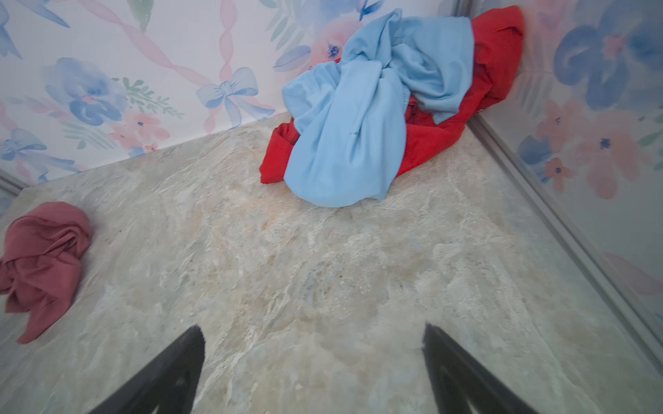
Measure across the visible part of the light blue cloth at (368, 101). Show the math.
True span ≈ 36.0 cm
Edge pixels: (292, 191), (441, 17)
Span in the image = √((441 − 292)² + (191 − 17)²) = 229 px
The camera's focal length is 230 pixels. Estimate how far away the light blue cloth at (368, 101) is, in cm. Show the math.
Distance = focal length × true span ÷ span in the image = 230 × 36.0 ÷ 229 = 36.2 cm
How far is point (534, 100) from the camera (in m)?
0.357
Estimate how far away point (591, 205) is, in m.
0.307
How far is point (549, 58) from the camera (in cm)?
32.2
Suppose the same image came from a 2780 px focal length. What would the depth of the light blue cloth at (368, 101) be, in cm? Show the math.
Distance = focal length × true span ÷ span in the image = 2780 × 36.0 ÷ 229 = 437.0 cm
